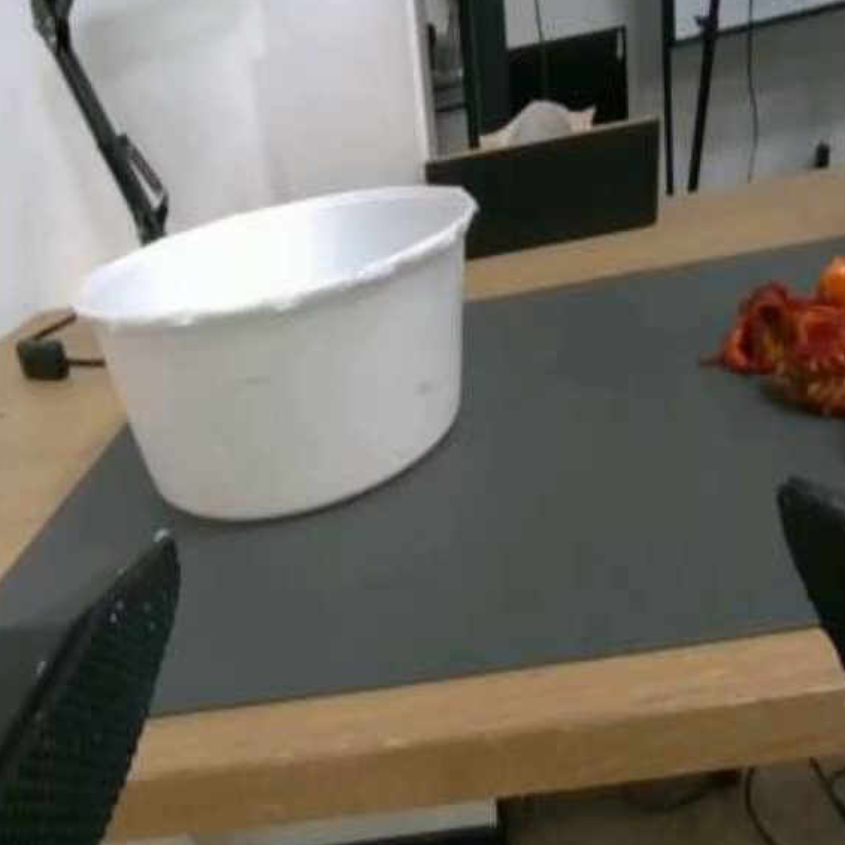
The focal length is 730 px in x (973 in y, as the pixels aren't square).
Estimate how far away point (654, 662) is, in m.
0.26
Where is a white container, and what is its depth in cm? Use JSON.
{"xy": [281, 344], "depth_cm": 33.3}
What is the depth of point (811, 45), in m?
2.42
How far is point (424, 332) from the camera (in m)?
0.38
